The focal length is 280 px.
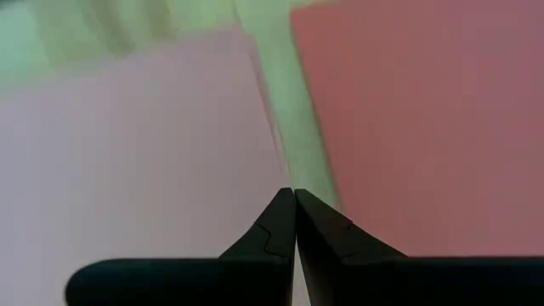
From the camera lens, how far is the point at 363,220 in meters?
0.128

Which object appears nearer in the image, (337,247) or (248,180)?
(337,247)

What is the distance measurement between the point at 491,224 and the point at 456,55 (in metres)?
0.081

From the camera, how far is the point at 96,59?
120 millimetres

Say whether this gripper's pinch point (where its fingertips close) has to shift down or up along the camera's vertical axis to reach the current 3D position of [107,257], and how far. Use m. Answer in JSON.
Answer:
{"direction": "down", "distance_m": 0.029}

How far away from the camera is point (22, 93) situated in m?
0.119

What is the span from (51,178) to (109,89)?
46 millimetres

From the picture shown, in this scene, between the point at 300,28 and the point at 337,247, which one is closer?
the point at 337,247

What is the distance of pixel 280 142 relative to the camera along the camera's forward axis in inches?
4.97

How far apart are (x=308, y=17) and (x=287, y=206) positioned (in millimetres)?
89

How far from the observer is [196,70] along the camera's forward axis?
0.121m

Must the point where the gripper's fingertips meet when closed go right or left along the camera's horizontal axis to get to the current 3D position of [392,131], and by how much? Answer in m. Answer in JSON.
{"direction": "right", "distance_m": 0.046}

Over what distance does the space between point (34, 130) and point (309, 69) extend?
4.88 inches

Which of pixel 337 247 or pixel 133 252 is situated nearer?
pixel 337 247

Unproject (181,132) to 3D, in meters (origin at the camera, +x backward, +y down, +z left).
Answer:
(-0.122, -0.009, 0.040)

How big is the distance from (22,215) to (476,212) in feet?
0.679

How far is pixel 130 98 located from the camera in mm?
120

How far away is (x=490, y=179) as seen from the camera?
0.423 ft

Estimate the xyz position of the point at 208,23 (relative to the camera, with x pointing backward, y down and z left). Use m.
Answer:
(-0.122, -0.058, 0.028)

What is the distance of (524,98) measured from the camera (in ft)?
0.418

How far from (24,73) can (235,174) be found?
0.338 ft

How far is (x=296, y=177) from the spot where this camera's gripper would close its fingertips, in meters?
0.019

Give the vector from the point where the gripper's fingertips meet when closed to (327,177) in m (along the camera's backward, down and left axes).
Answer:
(-0.018, -0.007, -0.016)

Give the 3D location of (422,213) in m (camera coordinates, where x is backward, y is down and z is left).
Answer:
(-0.129, 0.028, -0.072)

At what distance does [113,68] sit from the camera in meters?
0.120
